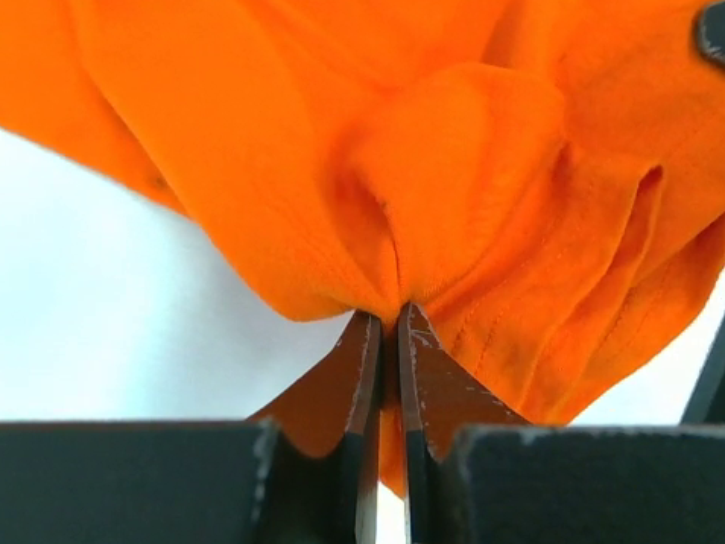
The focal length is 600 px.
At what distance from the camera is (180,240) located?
0.235 m

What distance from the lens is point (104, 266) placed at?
234mm

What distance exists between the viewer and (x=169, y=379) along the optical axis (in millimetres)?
241

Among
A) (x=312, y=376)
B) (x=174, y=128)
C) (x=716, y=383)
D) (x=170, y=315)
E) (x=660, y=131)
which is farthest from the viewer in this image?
(x=716, y=383)

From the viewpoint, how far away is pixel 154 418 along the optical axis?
0.797 ft

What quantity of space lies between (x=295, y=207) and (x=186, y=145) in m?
0.039

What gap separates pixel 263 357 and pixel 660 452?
0.219m

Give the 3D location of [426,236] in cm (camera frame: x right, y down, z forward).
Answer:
(1.6, -0.9, 14.4)

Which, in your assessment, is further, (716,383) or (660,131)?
(716,383)

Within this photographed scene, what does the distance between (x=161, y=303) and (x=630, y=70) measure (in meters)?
0.184

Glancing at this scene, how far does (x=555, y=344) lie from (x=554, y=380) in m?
0.010

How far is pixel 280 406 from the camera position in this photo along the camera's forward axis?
87 millimetres

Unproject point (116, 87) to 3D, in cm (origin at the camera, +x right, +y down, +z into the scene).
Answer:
(-7.7, -5.8, 18.8)

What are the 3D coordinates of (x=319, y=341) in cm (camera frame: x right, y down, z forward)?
(-1.7, 2.8, 24.4)

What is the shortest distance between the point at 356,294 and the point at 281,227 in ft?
0.165

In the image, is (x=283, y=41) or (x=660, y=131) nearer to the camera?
(x=660, y=131)

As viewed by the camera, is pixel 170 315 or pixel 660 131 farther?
pixel 170 315

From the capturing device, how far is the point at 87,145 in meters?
0.206

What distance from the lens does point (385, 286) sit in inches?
5.50

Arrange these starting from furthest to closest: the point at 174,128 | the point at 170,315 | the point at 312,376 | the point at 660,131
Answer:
the point at 170,315 → the point at 174,128 → the point at 660,131 → the point at 312,376

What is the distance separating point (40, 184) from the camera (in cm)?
22.8

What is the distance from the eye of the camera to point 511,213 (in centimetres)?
15.3

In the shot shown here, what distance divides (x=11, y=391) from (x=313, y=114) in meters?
0.160
